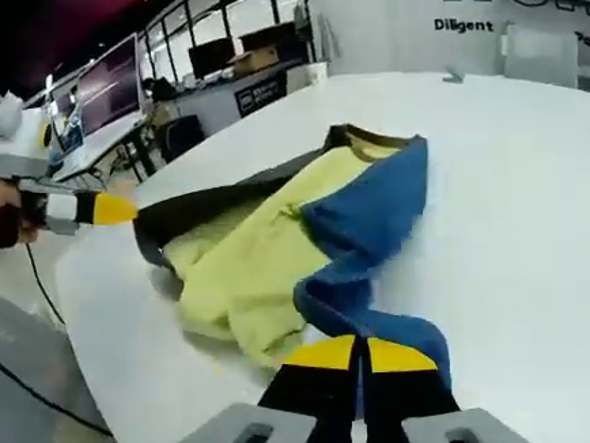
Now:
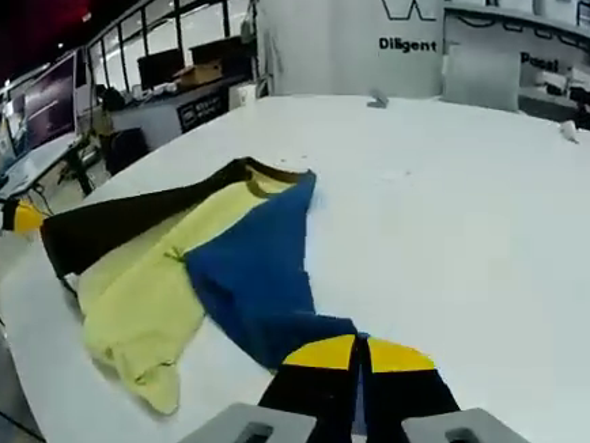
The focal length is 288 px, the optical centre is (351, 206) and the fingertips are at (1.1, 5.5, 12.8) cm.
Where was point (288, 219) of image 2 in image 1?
[405, 177]
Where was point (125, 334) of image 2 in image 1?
[238, 303]
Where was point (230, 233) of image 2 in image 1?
[346, 190]
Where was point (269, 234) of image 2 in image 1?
[386, 191]
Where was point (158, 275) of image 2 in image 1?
[272, 234]
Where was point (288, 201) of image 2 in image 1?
[402, 162]
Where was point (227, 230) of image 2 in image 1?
[343, 187]
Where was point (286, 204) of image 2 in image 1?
[399, 164]
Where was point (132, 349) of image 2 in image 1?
[252, 317]
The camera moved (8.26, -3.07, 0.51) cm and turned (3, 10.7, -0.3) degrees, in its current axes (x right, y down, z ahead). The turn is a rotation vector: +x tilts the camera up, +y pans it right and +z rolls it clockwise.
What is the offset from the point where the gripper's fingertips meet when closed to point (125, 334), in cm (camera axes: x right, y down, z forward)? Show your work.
In image 1: (238, 303)
Lens distortion: too large to triangulate
Estimated depth ≈ 19.9 cm
Right of the camera ≈ -22.6 cm
Down from the camera ≈ 12.8 cm
From the fingertips = (right, down, depth) − fingertips = (-22.6, 12.8, 19.9) − (1.1, 5.5, 12.8) = (-23.7, 7.3, 7.1) cm
Would closing now pinch that exact spot? no
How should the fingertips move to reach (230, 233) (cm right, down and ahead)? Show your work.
In image 1: (346, 190)
Lens distortion: too large to triangulate
Estimated depth ≈ 32.0 cm
Right of the camera ≈ -14.4 cm
Down from the camera ≈ 3.1 cm
From the fingertips = (right, down, depth) − fingertips = (-14.4, 3.1, 32.0) − (1.1, 5.5, 12.8) = (-15.5, -2.4, 19.2) cm
Would closing now pinch that exact spot? no
